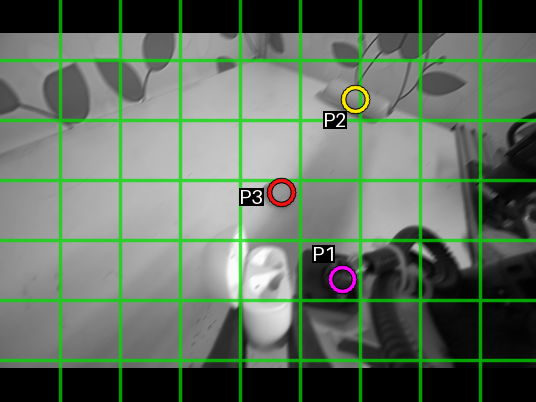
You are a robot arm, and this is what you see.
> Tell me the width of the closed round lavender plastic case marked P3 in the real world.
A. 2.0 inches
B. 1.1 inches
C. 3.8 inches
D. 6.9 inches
A. 2.0 inches
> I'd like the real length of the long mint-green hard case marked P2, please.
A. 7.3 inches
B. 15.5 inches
A. 7.3 inches
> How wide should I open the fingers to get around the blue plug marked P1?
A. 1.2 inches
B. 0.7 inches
B. 0.7 inches
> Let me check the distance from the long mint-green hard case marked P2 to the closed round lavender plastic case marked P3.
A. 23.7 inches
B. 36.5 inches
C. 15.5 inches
C. 15.5 inches
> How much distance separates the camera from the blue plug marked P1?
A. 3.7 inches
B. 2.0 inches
A. 3.7 inches
